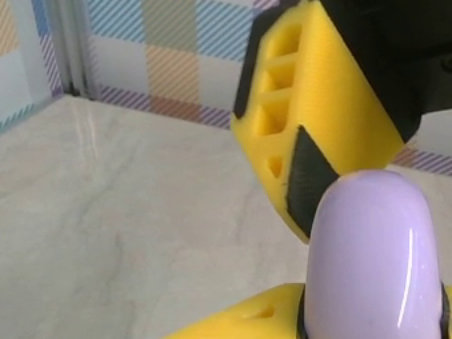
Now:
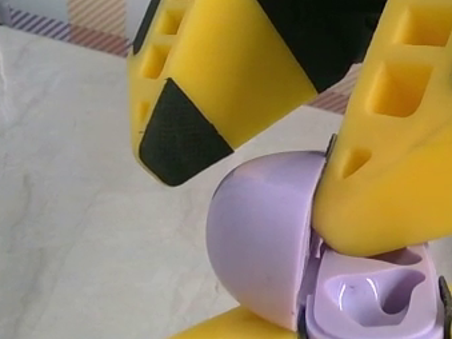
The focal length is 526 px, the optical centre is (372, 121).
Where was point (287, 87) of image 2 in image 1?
moved
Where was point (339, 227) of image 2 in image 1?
moved
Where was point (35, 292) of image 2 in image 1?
out of view
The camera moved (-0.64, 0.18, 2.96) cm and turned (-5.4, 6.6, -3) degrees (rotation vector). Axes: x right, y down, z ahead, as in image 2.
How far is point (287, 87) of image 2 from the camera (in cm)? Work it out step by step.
Same point in image 1: it moved, so can't triangulate
Estimated depth ~ 16.1 cm
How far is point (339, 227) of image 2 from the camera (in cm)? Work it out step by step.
Same point in image 1: it moved, so can't triangulate
Estimated depth ~ 9.0 cm
